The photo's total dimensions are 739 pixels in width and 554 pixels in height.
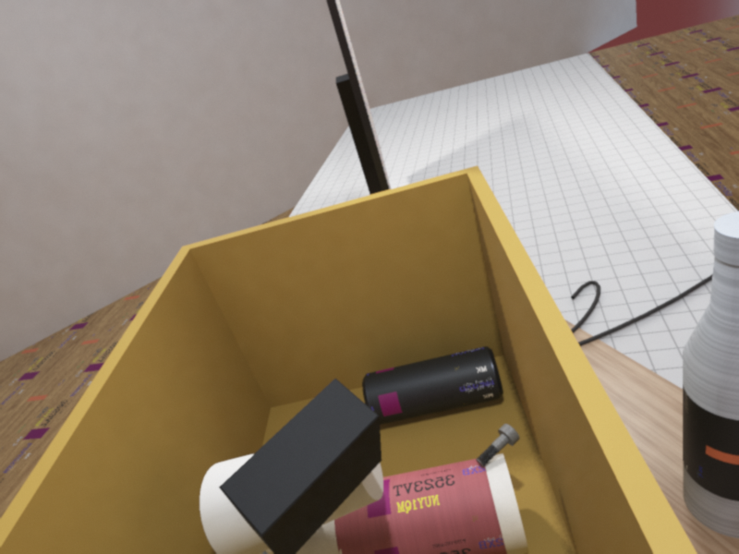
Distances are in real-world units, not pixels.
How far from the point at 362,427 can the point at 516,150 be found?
3.173ft

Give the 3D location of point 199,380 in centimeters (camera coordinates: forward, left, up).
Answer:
(48.1, 15.2, -9.3)

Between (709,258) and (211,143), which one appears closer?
(709,258)

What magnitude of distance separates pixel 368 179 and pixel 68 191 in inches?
84.75

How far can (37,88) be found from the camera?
2307 millimetres

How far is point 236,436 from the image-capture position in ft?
1.730

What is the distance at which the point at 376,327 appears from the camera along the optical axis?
0.576 metres

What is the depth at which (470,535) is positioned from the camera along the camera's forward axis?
0.373 meters

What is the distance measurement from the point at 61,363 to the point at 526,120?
211.1 cm

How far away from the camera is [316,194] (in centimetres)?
125.1

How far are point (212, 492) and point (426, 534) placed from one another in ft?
0.491

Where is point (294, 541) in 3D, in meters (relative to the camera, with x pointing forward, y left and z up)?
(0.290, 0.041, -0.143)

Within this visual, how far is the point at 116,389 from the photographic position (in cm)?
36.7

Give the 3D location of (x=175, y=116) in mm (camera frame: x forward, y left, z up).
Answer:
(2653, 957, 789)

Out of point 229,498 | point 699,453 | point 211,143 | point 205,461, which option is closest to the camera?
point 229,498

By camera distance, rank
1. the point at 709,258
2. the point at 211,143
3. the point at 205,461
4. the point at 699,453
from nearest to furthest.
the point at 699,453, the point at 205,461, the point at 709,258, the point at 211,143

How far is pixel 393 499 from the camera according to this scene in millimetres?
394

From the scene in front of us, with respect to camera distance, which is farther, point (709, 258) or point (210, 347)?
point (709, 258)

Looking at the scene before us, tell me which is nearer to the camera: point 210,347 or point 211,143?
point 210,347

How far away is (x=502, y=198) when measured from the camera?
95.1cm

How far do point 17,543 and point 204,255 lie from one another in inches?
12.13

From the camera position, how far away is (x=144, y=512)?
1.193ft

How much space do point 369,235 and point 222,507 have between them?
10.76 inches
